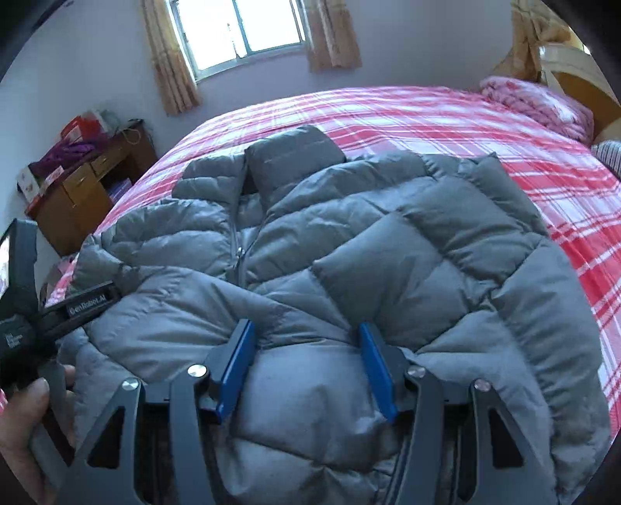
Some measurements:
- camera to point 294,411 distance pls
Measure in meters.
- roughly 0.078 m
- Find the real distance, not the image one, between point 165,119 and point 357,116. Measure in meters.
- roughly 1.877 m
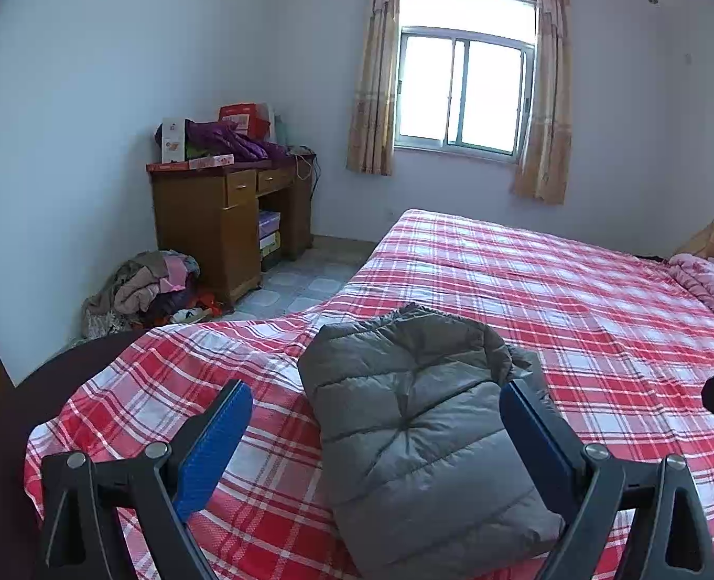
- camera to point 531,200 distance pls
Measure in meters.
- roughly 1.963 m
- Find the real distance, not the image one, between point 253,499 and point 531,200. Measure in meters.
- roughly 2.312 m
